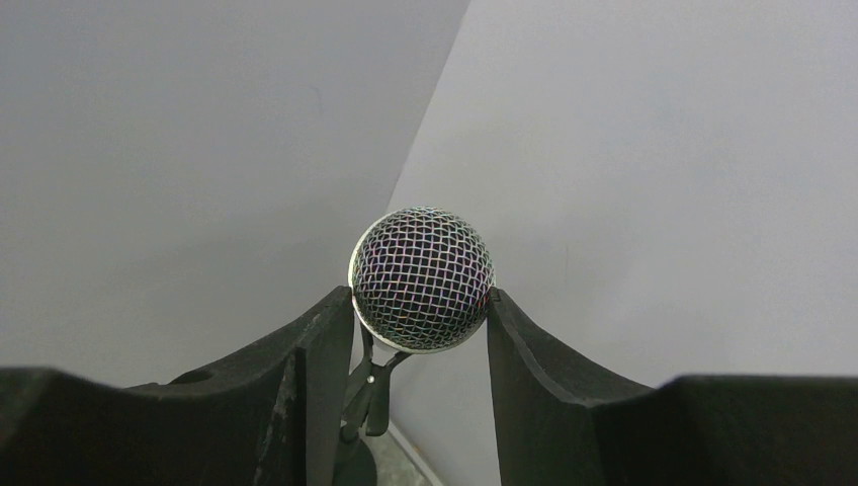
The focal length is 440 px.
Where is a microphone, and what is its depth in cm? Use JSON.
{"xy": [421, 272], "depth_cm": 14.2}
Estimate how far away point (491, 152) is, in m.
0.369
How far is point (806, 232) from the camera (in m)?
0.250
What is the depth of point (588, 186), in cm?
32.5
